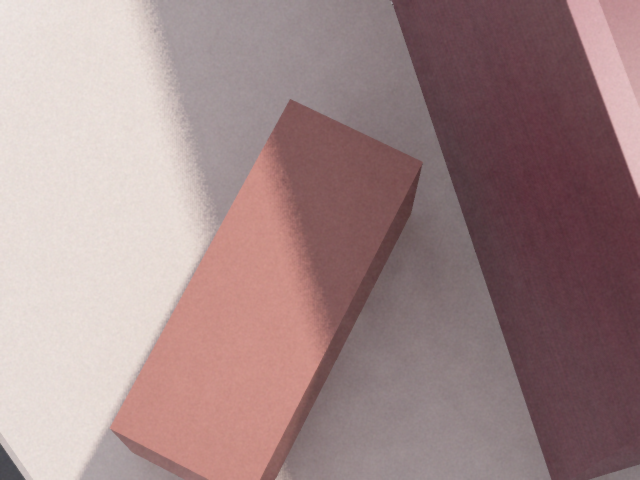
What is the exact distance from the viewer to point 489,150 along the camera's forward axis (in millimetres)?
377

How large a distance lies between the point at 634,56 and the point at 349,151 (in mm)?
115

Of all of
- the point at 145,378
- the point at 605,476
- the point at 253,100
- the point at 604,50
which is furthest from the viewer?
the point at 253,100

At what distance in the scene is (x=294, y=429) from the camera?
15.69 inches

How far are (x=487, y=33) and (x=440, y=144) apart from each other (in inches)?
4.03

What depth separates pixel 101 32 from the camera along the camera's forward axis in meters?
0.456

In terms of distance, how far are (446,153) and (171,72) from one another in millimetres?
92

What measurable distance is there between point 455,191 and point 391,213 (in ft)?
0.190

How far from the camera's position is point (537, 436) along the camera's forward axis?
419 millimetres

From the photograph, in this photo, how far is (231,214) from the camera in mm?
388

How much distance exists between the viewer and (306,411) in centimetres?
40.9

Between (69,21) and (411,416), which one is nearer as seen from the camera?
(411,416)

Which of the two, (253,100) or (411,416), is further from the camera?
(253,100)

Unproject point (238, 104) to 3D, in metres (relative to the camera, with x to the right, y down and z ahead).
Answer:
(-0.026, -0.043, 0.449)

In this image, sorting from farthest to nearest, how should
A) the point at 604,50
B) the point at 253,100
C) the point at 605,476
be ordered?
the point at 253,100 > the point at 605,476 > the point at 604,50

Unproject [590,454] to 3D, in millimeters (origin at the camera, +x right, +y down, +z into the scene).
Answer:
(69, 55, 359)

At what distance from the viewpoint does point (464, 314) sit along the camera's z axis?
43.0 cm

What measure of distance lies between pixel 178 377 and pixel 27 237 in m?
0.089

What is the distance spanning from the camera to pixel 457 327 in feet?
1.408

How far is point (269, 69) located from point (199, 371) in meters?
0.119

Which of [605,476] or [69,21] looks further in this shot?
[69,21]

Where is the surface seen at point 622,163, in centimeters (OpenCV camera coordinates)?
(5.7, -1.5, 26.7)

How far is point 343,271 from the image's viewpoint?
383 mm
